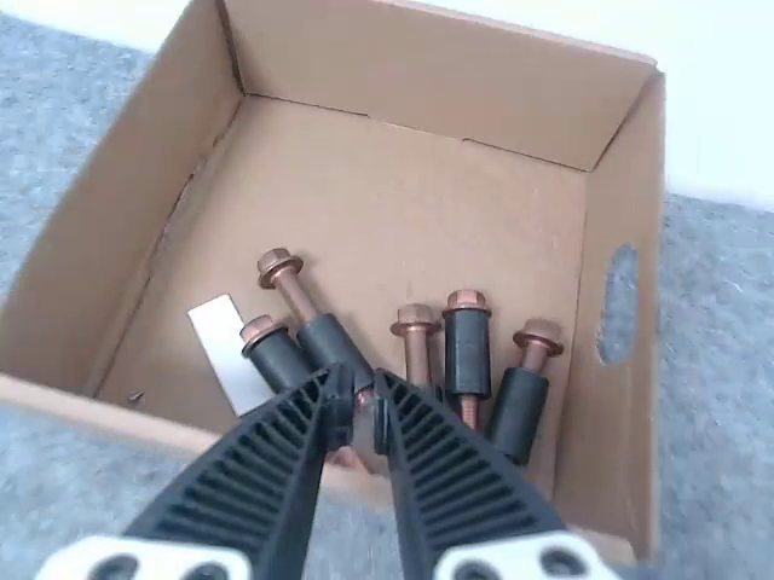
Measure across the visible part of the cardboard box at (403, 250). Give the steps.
Physical size: about 19.7 cm
Opposite edges: (80, 176), (656, 309)
Size in pixels = sqrt((656 - 80)^2 + (309 - 176)^2) = 591 px
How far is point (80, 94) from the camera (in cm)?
27.8
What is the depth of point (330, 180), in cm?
26.8
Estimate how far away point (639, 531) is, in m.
0.152
